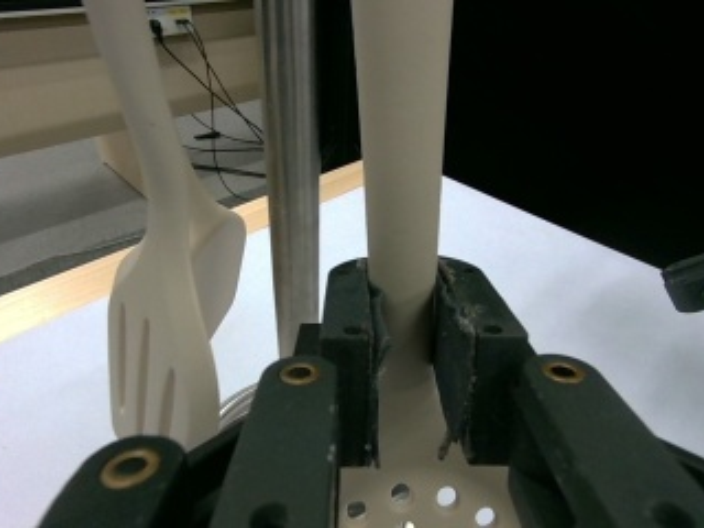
farther object (the spot at (251, 203) | the pole at pixel (291, 166)) = The spot at (251, 203)
farther object (the spot at (51, 284) | the cream slotted spatula at pixel (163, 331)) = The spot at (51, 284)
farther object (the spot at (95, 372) | the spot at (95, 172)) = The spot at (95, 172)
farther object (the spot at (163, 273) | the spot at (401, 119)) = The spot at (163, 273)
lens-to-spot at (100, 337) distance = 37.0 centimetres
estimated 3D distance, the cream slotted spatula at pixel (163, 331) to the pole at pixel (291, 166) = 6.4 centimetres
